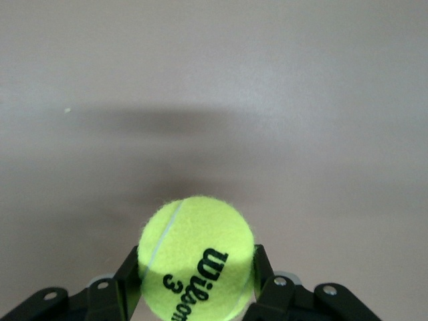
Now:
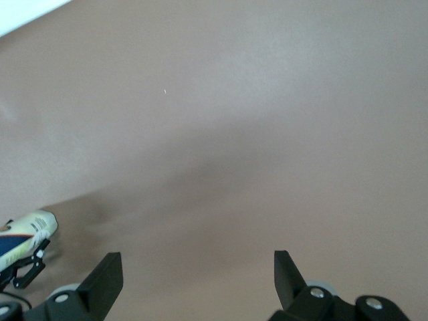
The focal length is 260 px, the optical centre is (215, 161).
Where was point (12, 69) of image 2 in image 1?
out of view
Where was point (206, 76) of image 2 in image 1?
[141, 120]
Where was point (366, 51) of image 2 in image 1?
[387, 192]
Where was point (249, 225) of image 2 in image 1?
out of view
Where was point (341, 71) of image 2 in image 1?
[343, 203]
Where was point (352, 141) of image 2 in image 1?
hidden
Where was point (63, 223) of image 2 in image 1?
out of view
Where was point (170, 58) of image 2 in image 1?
[94, 65]
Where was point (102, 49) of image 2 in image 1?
out of view
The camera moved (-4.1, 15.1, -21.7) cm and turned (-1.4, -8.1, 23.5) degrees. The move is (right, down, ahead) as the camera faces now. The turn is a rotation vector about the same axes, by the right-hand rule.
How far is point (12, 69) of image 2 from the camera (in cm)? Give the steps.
Match in image 1: out of view, so can't triangulate
Estimated depth ~ 55.8 cm
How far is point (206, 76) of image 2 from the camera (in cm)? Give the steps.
Match in image 1: (141, 120)
Lens distortion: small
With the camera's turn undone = (141, 120) rotated by (1.4, 8.1, -23.5) degrees = (167, 140)
Shift in y = 140 - 76 = 64 px
Pixels from centre = 140 - 161 = -21 px
Depth = (focal length * move down - pixels from centre * move ahead) / shift = (260 * 15.1 - (-21) * (-21.7)) / 64 = (3926 - 455.7) / 64 = 3470.3 / 64 = 54.2 cm
